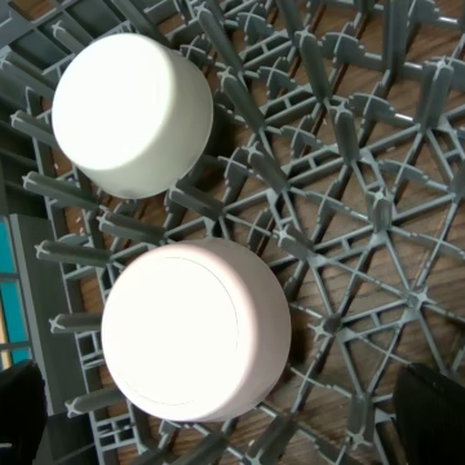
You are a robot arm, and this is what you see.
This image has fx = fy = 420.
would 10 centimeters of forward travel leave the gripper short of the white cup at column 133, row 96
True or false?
True
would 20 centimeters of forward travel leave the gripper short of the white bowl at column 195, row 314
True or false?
False
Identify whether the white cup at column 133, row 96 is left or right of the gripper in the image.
Left
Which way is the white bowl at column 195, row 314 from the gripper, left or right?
Left
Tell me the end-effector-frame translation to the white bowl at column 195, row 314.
1.4 centimeters left, 6.5 centimeters down and 11.6 centimeters forward
